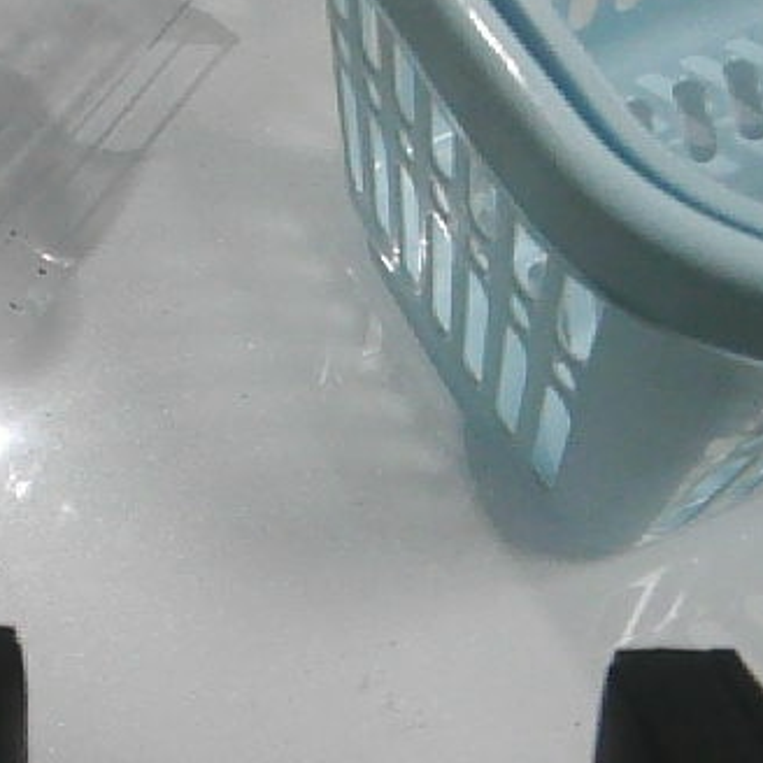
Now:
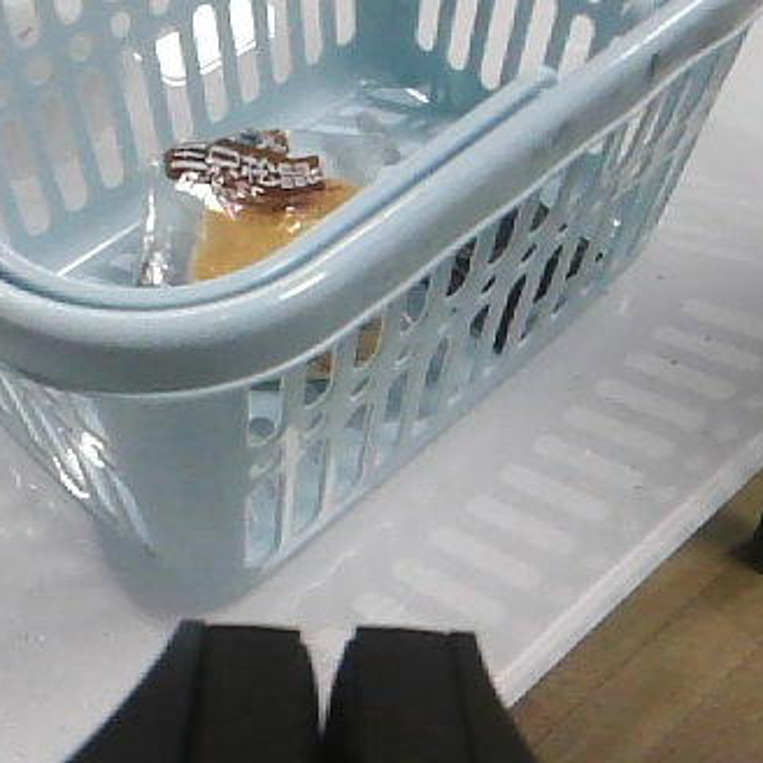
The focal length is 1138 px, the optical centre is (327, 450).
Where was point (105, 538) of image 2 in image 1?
[475, 442]
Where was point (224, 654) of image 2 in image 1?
on the gripper
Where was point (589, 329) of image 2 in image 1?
out of view
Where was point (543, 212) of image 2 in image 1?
out of view
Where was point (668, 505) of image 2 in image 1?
out of view
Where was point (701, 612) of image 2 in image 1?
out of view
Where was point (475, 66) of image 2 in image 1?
out of view
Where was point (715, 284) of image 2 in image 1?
out of view
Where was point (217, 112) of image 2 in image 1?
out of view
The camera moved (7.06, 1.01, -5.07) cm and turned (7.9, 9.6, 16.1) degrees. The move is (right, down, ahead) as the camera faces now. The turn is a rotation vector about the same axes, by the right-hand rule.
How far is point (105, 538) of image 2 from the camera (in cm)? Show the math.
Same point in image 1: (475, 442)
Lens distortion: small
Corrected for the turn = (475, 442) rotated by (-7.9, -9.6, -16.1) degrees = (300, 583)
Disparity in x = 300 - 105 = 195 px
Pixels from centre = 300 - 327 = -27 px
Depth = (focal length * move right - pixels from centre * move ahead) / disparity = (1138 * 7.06 - (-27) * (-5.07)) / 195 = (8034.28 - 136.89) / 195 = 7897.39 / 195 = 40.5 cm
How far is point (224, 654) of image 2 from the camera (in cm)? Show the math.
Same point in image 1: it moves with the camera, so can't triangulate
Depth: about 10.7 cm
